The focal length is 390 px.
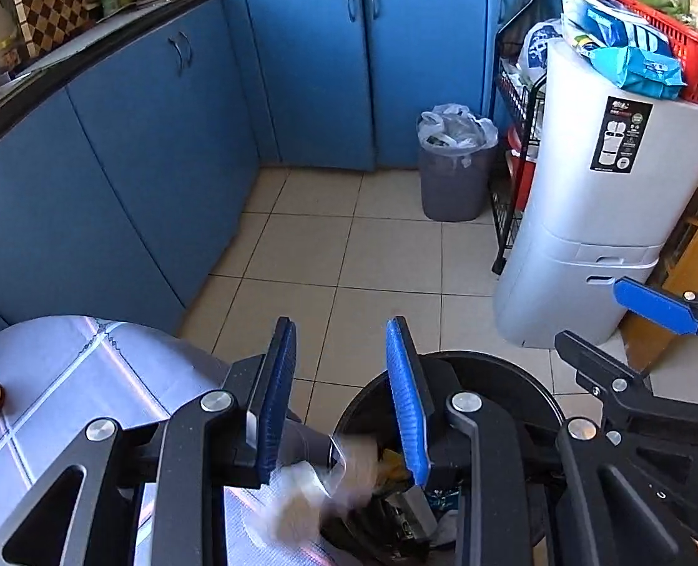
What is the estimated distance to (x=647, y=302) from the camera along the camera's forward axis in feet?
0.541

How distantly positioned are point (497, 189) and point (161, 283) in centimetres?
102.6

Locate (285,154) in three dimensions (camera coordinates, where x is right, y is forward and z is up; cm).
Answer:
(-24.5, 141.2, 49.2)

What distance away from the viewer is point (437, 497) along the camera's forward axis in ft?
1.526

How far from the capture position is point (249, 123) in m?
1.303

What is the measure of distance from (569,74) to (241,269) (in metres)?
1.026

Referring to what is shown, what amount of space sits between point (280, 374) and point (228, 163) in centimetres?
121.3

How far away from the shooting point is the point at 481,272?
1098 millimetres

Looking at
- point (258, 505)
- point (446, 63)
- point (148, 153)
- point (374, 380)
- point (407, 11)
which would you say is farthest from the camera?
point (446, 63)

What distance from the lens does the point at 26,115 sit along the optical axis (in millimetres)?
432

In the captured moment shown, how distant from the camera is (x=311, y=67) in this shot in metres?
1.100

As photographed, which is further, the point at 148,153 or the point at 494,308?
the point at 494,308

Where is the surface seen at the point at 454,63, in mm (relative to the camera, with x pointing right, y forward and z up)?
(337, 1026, 674)

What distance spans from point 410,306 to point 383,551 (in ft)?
2.287

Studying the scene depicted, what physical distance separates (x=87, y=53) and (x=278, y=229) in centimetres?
84.6

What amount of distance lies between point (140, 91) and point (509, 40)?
3.257ft

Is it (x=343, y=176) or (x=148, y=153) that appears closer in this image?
(x=148, y=153)

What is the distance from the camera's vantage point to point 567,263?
68.4 centimetres

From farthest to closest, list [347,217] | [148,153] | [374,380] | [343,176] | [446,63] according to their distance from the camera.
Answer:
[343,176] → [347,217] → [446,63] → [148,153] → [374,380]

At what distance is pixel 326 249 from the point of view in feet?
3.965

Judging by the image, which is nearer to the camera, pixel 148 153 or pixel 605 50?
pixel 605 50

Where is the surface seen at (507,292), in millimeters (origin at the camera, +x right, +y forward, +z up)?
(390, 892, -29)

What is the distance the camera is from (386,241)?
121.1 centimetres
